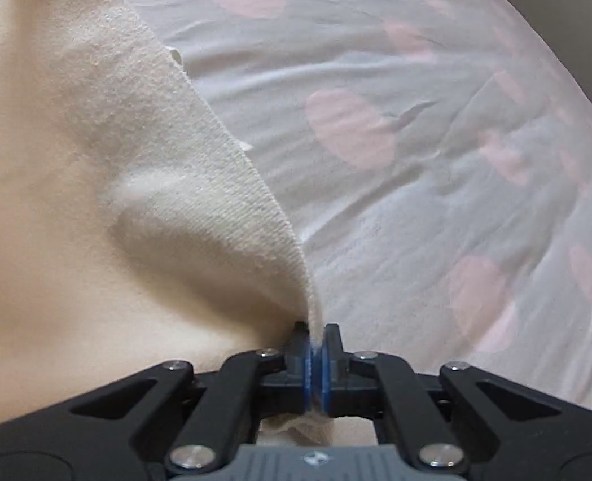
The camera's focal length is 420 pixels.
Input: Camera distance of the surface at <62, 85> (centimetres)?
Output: 15.6
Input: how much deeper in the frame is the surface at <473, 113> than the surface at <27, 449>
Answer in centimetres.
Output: 32.3
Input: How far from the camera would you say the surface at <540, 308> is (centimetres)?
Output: 28.2
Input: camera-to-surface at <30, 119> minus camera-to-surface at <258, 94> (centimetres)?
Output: -9.8
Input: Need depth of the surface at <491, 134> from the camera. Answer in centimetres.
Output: 37.4
